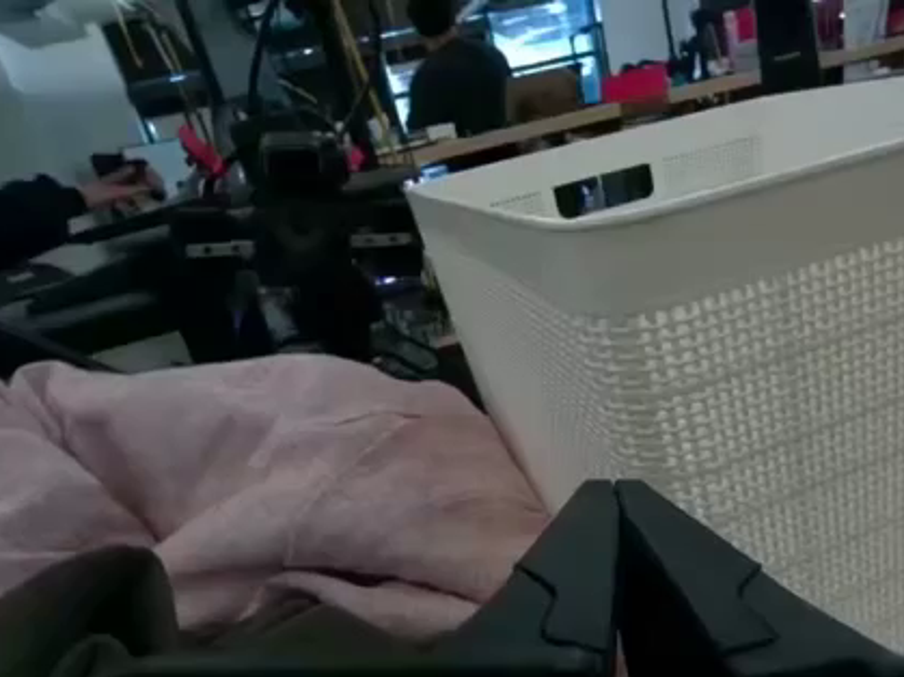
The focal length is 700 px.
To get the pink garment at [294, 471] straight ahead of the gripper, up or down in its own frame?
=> down
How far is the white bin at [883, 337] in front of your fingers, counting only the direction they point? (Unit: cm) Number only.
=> 9.3
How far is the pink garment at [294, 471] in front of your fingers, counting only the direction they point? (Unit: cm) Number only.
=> 22.8
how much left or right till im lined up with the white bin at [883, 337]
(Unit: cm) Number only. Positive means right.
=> +8.4
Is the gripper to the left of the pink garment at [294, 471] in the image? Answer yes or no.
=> no
